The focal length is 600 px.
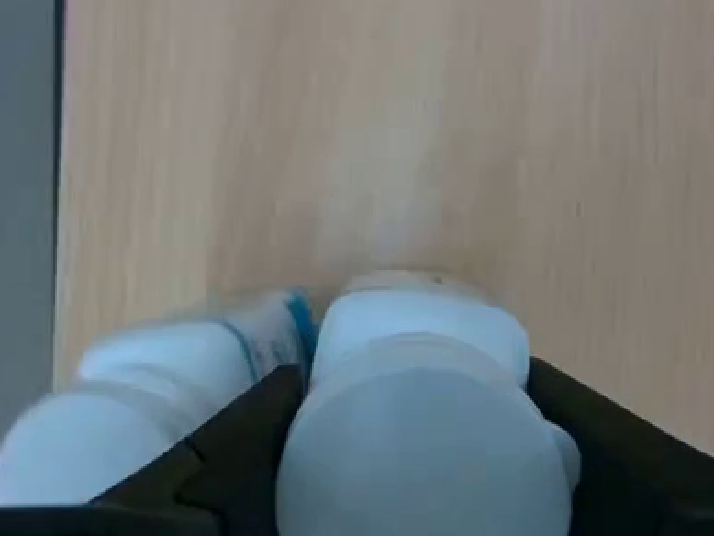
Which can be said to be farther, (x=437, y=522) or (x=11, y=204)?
(x=11, y=204)

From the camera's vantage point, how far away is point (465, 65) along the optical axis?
0.509ft

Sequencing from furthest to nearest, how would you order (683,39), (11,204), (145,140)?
1. (11,204)
2. (683,39)
3. (145,140)

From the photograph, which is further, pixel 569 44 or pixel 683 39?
pixel 683 39

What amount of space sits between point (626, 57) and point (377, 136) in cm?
6.4

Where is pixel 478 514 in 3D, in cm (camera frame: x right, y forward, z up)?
(1.5, 7.3, -3.1)

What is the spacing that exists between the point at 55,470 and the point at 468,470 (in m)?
0.062

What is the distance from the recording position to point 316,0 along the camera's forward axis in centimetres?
16.0

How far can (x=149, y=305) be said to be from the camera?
17.6cm

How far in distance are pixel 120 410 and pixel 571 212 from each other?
0.118 m

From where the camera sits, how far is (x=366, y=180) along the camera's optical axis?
16.2 cm

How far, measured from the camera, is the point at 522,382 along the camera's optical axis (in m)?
0.096

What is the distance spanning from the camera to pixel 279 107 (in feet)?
0.539

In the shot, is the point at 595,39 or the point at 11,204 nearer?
the point at 595,39

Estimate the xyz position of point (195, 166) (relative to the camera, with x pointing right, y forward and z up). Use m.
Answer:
(-0.046, 0.170, 0.029)

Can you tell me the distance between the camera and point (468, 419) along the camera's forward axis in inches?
2.93

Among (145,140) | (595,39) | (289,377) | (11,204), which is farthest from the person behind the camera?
(11,204)

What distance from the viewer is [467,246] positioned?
159 mm

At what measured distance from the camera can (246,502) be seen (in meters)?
0.069

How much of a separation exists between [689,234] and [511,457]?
25.6 cm

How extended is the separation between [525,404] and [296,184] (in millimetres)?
106

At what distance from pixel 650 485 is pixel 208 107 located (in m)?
0.145

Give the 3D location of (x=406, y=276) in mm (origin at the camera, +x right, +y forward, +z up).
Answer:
(13, 153, -2)
